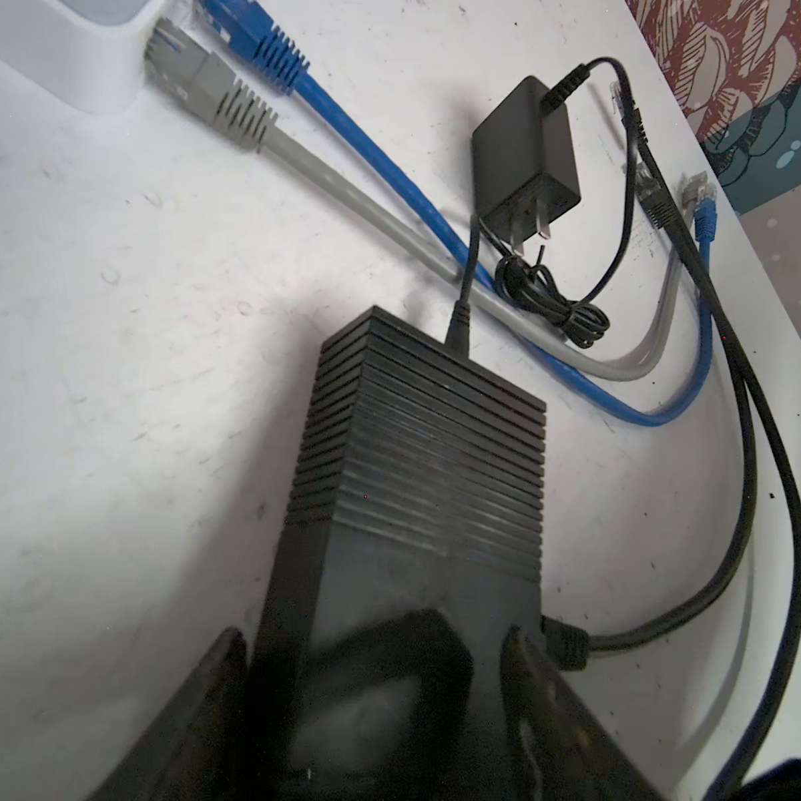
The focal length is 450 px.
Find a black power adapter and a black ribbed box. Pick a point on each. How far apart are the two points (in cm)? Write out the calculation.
Black power adapter: pixel (522, 143), depth ≈ 17.7 cm
Black ribbed box: pixel (415, 502), depth ≈ 10.4 cm
Offset across the image ≈ 12.5 cm
Depth offset = 17.7 - 10.4 = 7.3 cm
Total distance = √(offset across the image² + depth offset²) = √(12.5² + 7.3²) = 14.5 cm
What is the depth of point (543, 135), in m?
0.173
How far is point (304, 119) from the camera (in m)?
0.150
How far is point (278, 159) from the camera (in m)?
0.138
